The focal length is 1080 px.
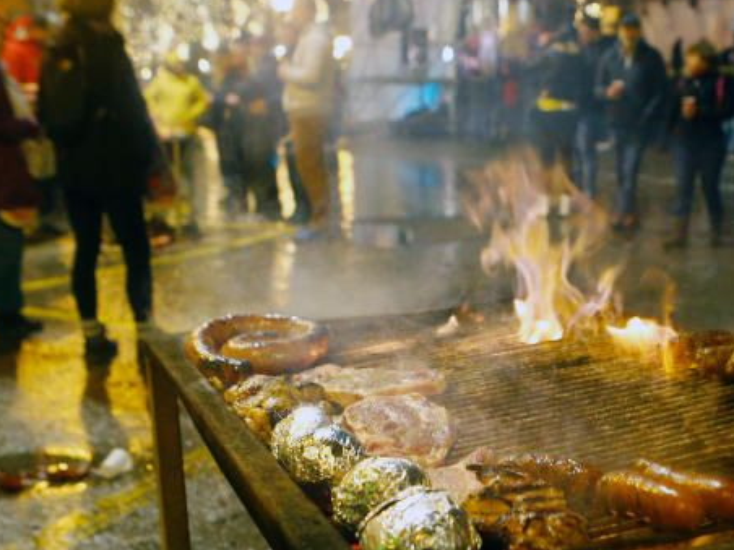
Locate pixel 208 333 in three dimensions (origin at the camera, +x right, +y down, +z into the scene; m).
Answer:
(-0.38, 0.14, 2.67)

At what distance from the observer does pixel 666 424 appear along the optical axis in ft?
7.32

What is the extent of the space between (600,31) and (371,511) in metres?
11.9

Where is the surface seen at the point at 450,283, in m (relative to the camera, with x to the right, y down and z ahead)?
(0.69, 0.07, 8.85)

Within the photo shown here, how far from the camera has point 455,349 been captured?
2779mm

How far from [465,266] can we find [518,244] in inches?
252

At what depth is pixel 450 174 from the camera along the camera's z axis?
1794 centimetres

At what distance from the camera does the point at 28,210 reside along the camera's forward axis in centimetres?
757

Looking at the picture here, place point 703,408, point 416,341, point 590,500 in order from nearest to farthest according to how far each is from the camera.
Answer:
point 590,500
point 703,408
point 416,341

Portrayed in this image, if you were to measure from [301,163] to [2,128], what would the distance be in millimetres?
4842

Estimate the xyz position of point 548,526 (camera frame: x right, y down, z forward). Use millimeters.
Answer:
(274, 382, 1599)

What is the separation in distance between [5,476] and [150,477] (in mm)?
624

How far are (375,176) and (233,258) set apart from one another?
25.5 feet

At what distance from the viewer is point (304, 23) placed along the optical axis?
12.0m

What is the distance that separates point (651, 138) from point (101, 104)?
6827 mm

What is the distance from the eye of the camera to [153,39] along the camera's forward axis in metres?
54.6

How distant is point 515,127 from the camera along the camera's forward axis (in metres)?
22.0

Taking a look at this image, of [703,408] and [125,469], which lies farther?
[125,469]

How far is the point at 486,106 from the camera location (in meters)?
25.1

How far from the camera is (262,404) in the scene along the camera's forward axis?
2.23 m

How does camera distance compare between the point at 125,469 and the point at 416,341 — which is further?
the point at 125,469

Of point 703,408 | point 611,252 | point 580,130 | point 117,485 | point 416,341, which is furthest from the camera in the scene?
point 580,130

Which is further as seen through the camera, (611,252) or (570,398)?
(611,252)
